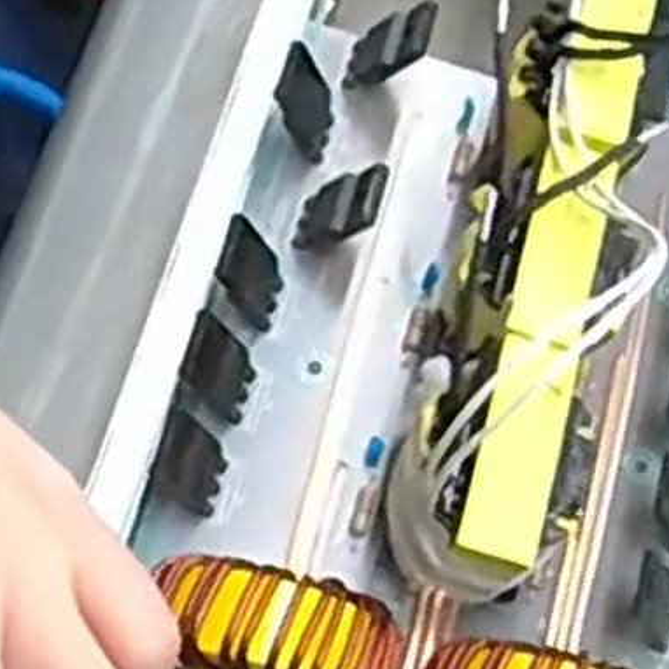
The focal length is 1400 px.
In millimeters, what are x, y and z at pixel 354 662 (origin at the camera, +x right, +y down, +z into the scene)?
(4, 61, 258)

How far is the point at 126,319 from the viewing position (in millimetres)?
314

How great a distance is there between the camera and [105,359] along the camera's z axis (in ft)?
1.016

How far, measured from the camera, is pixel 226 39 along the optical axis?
1.157 ft

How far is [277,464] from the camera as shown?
1.042 ft

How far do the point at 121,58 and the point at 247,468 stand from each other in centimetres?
10.3

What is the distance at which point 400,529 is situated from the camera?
292 mm

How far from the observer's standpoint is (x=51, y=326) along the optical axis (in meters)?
0.310

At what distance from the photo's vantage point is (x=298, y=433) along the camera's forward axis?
320mm

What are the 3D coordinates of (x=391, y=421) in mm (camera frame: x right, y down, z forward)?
(13, 20, 320)

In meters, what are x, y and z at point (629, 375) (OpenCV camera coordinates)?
(0.070, 0.010, 0.334)

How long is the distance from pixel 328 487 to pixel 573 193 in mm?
86

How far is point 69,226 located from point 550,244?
11.0 cm

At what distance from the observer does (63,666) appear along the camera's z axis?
0.227 m

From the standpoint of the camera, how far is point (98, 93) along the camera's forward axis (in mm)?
333

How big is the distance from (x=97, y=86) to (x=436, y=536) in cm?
13.8
